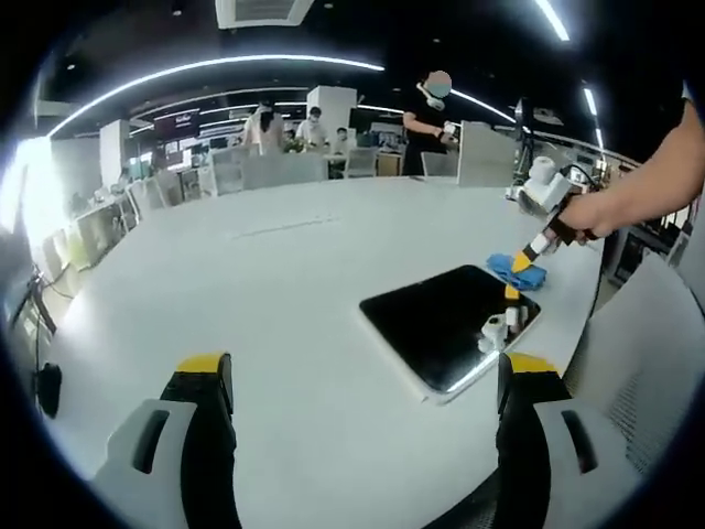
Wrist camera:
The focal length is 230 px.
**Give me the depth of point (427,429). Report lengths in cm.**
approximately 15.8 centimeters

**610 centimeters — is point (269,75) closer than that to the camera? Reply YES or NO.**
YES

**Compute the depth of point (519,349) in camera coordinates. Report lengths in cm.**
approximately 22.5 centimeters

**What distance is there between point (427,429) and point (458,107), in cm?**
approximately 511.1 centimeters

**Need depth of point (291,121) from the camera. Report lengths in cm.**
approximately 403.5 centimeters

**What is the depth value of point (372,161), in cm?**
approximately 272.6 centimeters

